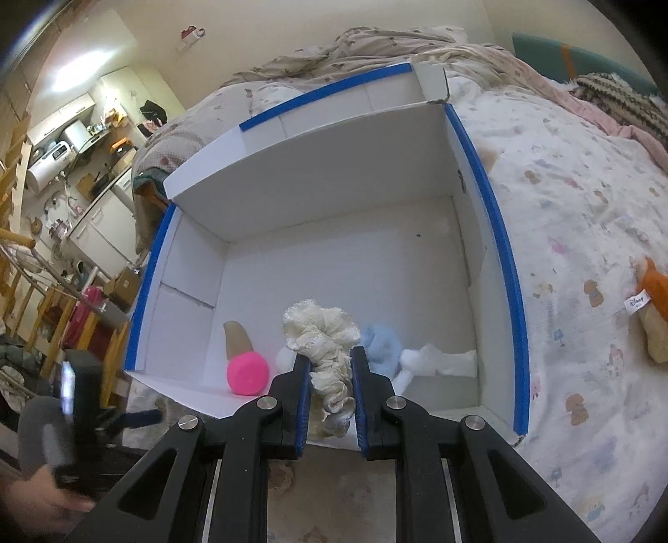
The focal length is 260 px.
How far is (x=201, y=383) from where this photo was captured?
0.960 ft

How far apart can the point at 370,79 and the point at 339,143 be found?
24.0 centimetres

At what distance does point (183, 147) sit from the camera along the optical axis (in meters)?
0.495

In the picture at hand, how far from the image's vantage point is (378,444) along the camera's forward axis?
0.210 ft

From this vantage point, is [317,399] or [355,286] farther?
[355,286]

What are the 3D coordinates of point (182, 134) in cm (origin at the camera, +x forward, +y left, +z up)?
(50.7, 39.9, 41.5)

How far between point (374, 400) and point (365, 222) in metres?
0.233

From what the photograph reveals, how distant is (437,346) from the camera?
0.204 metres

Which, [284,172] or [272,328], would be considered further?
[272,328]

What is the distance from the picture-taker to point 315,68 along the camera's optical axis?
1001 millimetres

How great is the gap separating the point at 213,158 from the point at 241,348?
0.307 metres

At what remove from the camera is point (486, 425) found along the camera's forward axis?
61 mm

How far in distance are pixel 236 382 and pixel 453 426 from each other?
220 mm

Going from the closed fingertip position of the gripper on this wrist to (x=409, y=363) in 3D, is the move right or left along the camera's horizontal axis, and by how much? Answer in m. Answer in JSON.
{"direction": "right", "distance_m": 0.058}

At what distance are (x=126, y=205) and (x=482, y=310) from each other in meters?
3.010

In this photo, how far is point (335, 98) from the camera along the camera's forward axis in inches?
13.47

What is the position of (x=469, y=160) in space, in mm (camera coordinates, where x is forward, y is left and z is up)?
(127, -84, 80)

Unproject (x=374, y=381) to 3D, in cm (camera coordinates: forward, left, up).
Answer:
(9.1, -1.6, -3.4)

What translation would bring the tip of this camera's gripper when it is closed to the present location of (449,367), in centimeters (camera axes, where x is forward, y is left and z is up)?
(5.2, -9.2, -2.5)

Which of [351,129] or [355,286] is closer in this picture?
[351,129]

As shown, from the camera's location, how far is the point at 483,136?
0.374m

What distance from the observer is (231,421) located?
0.224 feet

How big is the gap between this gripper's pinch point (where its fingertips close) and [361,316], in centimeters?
11.8

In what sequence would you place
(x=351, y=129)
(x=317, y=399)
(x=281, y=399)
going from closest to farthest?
1. (x=281, y=399)
2. (x=317, y=399)
3. (x=351, y=129)

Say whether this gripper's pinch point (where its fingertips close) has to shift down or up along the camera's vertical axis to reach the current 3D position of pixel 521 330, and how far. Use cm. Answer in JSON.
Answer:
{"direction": "up", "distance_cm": 1.9}

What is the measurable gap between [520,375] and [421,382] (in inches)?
4.82

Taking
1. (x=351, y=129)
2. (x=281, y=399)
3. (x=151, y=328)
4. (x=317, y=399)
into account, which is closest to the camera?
(x=281, y=399)
